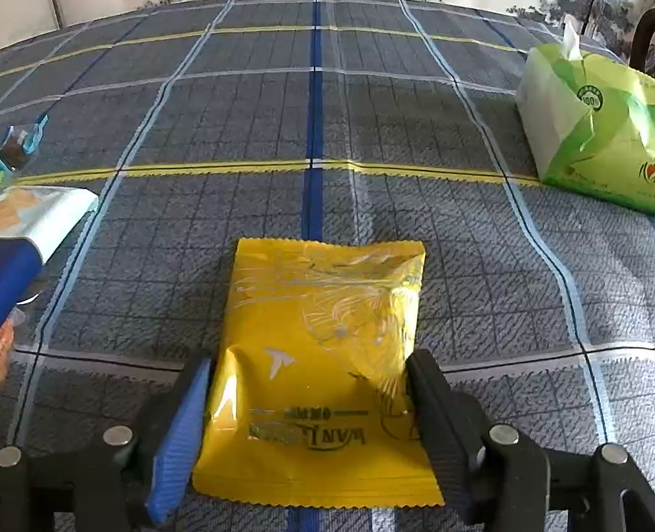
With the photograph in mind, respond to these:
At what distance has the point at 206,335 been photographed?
0.132 meters

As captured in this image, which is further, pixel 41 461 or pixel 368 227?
pixel 368 227

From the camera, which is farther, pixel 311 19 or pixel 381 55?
pixel 311 19

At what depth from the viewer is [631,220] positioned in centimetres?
17.9

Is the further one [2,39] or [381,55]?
[2,39]

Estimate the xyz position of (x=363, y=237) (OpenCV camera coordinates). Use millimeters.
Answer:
(15, -11, 161)

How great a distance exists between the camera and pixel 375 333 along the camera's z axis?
4.48 inches

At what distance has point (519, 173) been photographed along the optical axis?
7.69 inches

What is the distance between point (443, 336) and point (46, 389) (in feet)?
0.473

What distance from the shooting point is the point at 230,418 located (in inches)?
3.98

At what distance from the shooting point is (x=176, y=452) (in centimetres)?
7.6

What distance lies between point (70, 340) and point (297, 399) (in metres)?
0.092

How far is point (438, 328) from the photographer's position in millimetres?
133

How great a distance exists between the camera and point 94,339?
0.418 ft

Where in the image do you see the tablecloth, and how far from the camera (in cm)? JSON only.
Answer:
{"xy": [446, 129], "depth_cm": 21.7}

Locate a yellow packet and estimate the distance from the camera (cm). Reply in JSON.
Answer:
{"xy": [323, 368], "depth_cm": 10.7}

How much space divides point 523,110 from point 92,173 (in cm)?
26.6

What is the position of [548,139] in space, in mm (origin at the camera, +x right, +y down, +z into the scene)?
(120, -67, 182)

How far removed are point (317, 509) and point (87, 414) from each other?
0.081 meters
